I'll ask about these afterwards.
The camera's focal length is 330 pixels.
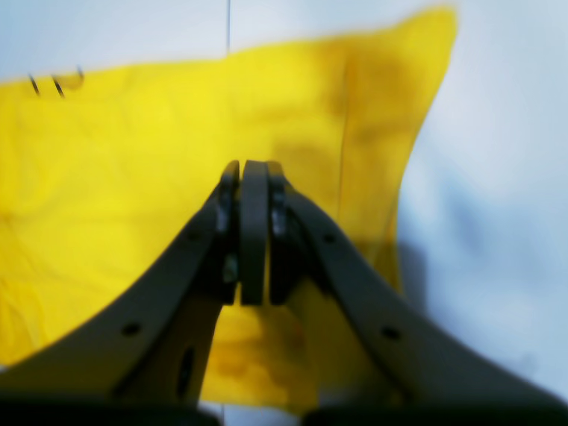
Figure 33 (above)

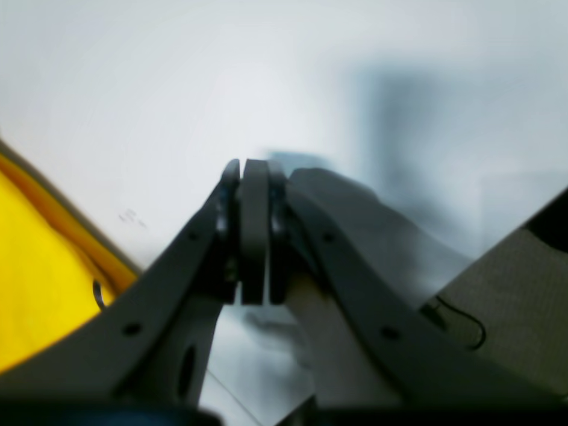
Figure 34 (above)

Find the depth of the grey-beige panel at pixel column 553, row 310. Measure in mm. 761
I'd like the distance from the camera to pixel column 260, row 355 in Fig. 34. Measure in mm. 159
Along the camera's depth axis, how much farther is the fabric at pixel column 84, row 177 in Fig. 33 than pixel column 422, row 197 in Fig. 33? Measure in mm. 34
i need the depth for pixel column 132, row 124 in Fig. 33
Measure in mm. 188
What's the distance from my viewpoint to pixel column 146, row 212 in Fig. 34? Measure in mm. 163
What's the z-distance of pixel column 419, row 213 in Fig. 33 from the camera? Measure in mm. 166
